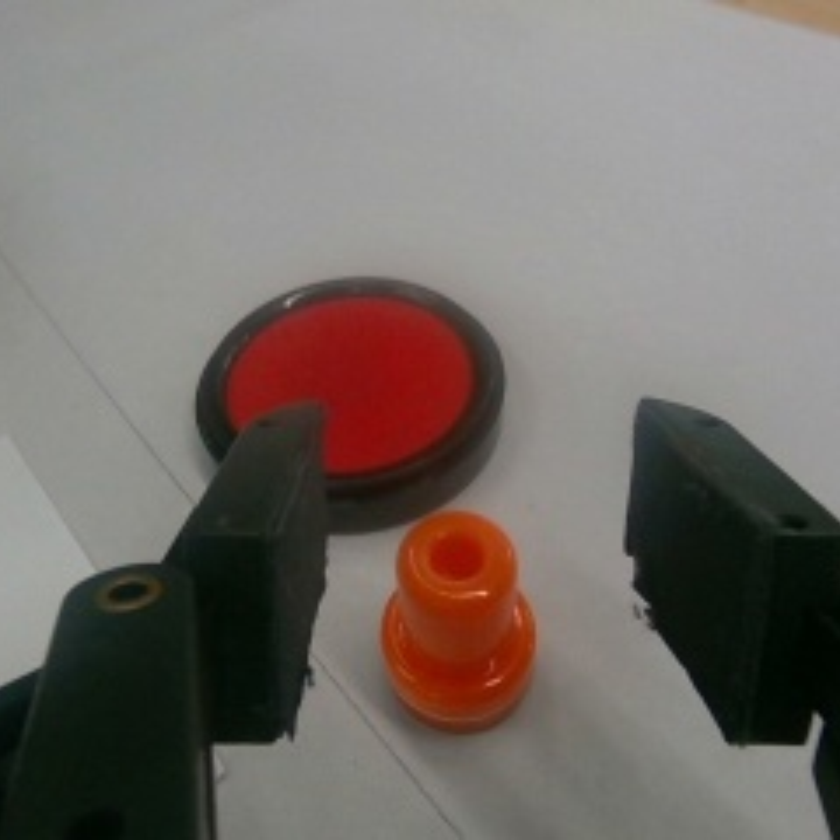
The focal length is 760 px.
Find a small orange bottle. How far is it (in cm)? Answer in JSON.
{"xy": [456, 621], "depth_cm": 11.3}
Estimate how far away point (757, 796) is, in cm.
12.0
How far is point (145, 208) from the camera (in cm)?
24.6
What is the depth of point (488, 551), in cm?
11.5
